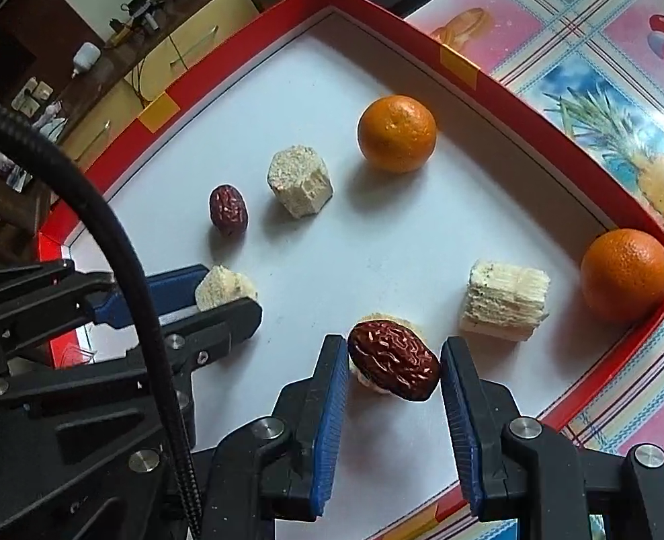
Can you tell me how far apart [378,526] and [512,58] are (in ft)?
0.763

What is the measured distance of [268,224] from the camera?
7.80 inches

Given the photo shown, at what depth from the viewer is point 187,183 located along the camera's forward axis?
23.2cm

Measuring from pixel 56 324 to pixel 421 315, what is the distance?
0.482 ft

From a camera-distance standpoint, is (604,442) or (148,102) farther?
(148,102)

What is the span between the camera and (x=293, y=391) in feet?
0.312

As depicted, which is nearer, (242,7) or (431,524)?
(431,524)

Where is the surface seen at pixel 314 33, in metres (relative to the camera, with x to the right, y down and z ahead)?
(-0.015, -0.151, 0.237)

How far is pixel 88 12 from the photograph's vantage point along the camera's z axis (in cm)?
134.1

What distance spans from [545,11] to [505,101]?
0.286 ft

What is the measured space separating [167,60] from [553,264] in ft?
5.259

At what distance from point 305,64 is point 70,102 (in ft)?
5.876

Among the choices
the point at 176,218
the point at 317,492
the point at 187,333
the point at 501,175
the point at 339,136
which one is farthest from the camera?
the point at 176,218

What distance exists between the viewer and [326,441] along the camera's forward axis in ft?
0.268

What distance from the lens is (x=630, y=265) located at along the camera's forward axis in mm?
110

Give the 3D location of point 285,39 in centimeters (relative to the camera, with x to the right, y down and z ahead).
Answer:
(-3.4, -14.9, 24.1)

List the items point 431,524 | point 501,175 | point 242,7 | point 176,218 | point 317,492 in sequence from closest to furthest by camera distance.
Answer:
point 317,492, point 431,524, point 501,175, point 176,218, point 242,7

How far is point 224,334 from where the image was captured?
0.504ft

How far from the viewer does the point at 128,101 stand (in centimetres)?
140.4

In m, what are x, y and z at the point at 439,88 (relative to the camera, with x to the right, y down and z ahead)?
(0.053, -0.092, 0.190)

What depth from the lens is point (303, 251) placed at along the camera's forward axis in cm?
18.7

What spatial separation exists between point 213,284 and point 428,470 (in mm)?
116

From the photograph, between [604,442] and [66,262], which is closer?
[604,442]
